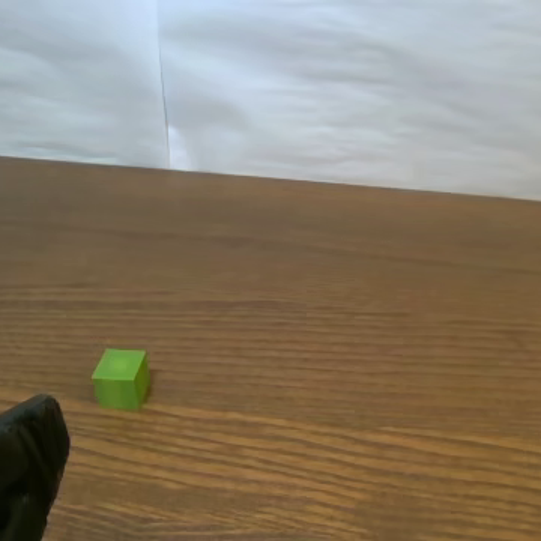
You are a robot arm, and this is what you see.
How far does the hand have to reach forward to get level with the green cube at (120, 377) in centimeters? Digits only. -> 16.3
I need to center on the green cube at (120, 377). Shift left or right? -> left
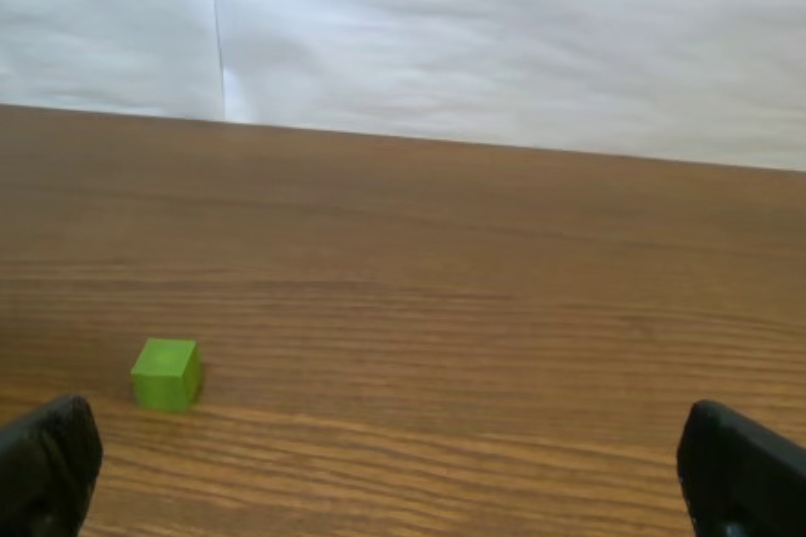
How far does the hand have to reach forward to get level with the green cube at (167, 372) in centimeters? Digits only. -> 16.3
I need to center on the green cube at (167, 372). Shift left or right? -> left
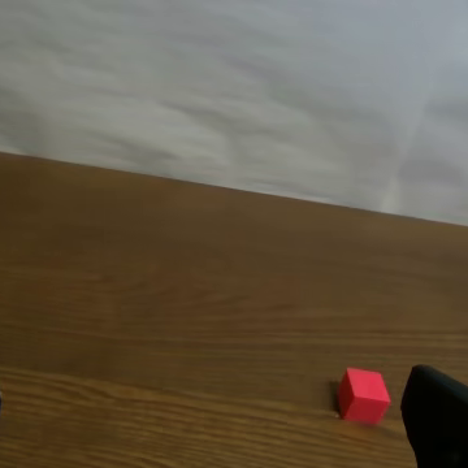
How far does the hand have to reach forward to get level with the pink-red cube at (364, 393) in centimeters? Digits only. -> 15.2
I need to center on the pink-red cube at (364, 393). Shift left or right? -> right
